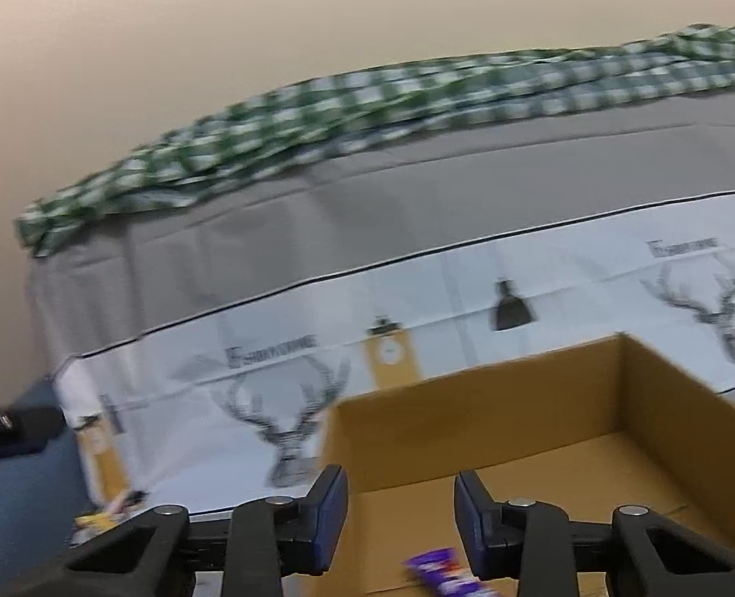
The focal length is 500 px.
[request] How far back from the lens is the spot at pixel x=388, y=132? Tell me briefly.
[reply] Seen from the camera, the spot at pixel x=388, y=132 lies at a depth of 678 mm.
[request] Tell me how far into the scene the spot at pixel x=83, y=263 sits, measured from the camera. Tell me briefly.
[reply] Looking through the camera, the spot at pixel x=83, y=263 is about 666 mm away.
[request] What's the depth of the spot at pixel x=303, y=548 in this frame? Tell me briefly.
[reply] The spot at pixel x=303, y=548 appears at a camera distance of 87 mm.
